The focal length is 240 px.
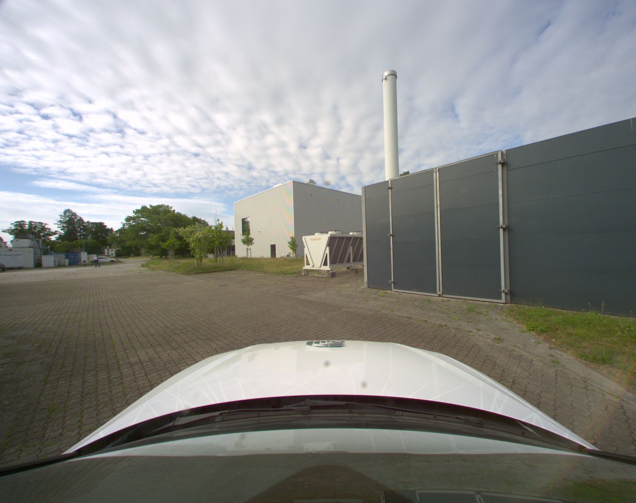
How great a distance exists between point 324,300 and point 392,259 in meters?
2.62

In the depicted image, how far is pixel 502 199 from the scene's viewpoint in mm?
5846

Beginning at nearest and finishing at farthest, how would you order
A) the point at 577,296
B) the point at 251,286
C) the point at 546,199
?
1. the point at 577,296
2. the point at 546,199
3. the point at 251,286

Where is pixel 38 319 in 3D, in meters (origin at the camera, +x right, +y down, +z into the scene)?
(-7.85, 1.89, 6.57)

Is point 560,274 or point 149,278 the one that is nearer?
point 560,274

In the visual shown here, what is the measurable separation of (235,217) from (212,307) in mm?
58618

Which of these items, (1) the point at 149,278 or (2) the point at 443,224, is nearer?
(2) the point at 443,224

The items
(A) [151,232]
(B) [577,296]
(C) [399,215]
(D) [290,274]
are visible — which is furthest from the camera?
(A) [151,232]

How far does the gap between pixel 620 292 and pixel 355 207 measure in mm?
53822

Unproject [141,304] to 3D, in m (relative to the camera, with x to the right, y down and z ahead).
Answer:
(-6.26, 1.85, 8.22)

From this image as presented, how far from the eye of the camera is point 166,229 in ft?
216

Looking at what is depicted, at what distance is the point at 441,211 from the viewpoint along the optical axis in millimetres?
6809

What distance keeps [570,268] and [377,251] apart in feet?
15.7

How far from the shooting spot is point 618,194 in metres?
4.63

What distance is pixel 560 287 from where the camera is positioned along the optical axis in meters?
5.25

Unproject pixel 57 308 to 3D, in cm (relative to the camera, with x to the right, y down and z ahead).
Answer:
(-901, 195, 810)

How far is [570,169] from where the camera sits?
16.6ft

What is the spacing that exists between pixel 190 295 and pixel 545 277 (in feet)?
37.6

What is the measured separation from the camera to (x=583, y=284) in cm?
495

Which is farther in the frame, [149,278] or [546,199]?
[149,278]

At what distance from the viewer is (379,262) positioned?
847 cm

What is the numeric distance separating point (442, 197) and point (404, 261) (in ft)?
7.10

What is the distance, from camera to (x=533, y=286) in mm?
5529
